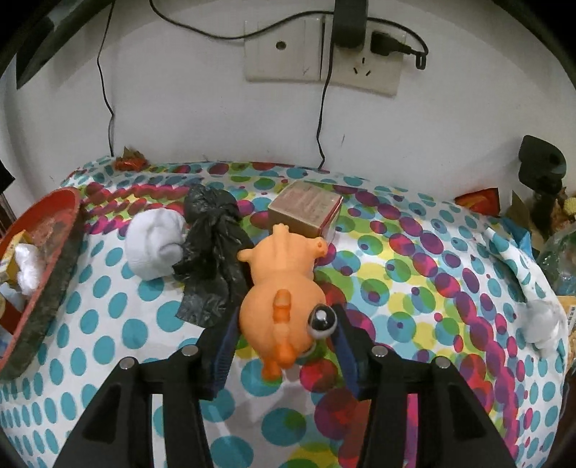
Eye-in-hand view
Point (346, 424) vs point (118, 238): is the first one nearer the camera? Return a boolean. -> True
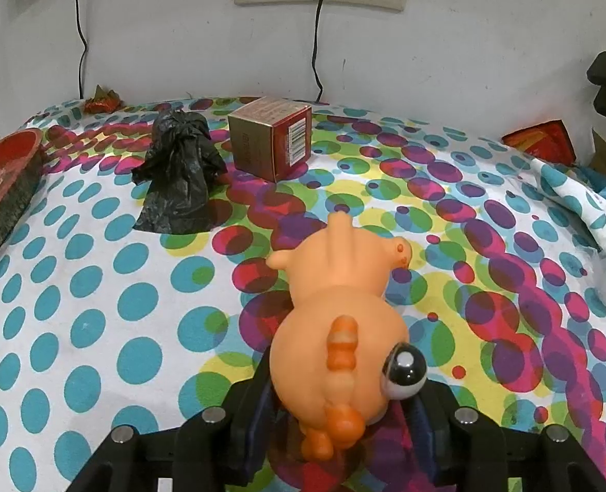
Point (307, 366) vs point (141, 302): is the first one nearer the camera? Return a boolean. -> True
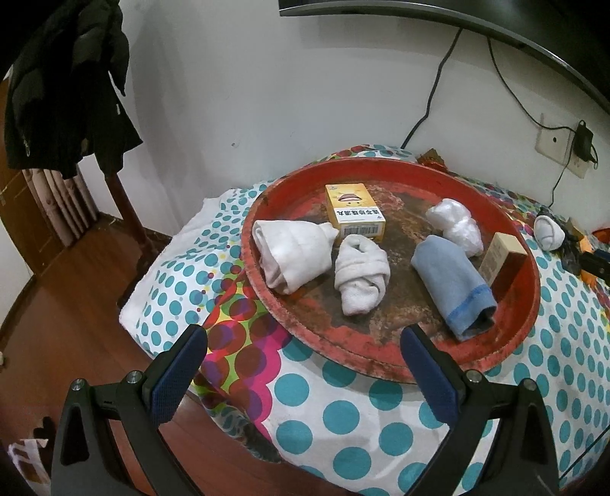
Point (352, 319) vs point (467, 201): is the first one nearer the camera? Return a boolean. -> True
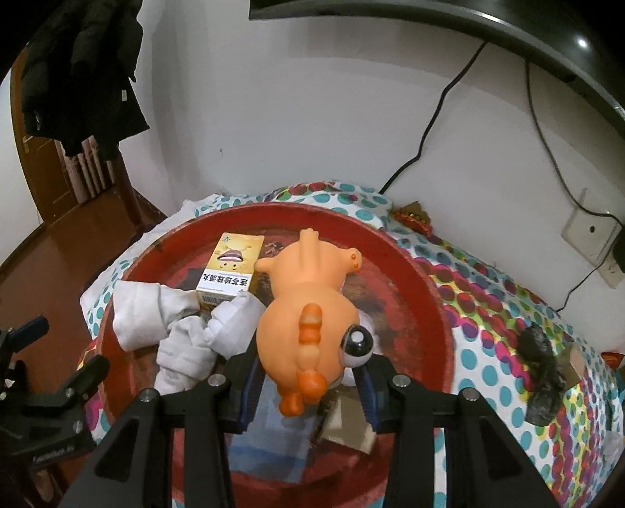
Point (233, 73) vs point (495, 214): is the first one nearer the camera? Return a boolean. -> False
